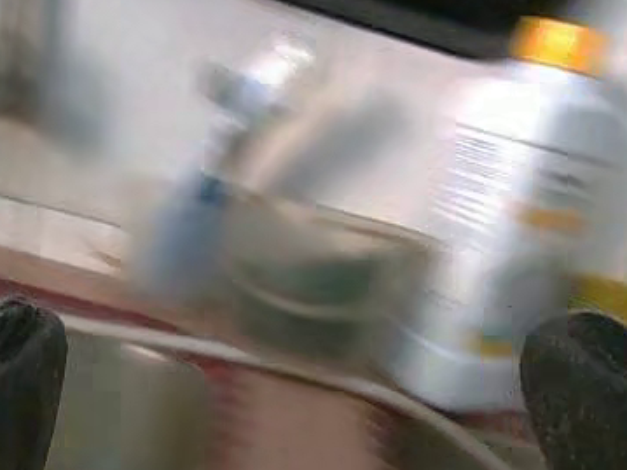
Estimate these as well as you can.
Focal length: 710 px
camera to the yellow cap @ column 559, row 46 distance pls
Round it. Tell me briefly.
Close to 41cm.
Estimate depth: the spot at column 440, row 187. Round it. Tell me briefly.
44cm.
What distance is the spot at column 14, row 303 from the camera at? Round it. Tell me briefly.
Estimated at 9cm.
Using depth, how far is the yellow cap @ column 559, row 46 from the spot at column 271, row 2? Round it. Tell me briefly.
I get 18cm.
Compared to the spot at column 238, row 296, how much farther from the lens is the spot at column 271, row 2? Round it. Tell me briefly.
My estimate is 7cm.
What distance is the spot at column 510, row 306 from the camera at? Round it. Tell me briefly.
I'd say 42cm.
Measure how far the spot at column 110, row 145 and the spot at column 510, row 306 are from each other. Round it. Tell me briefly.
I get 28cm.
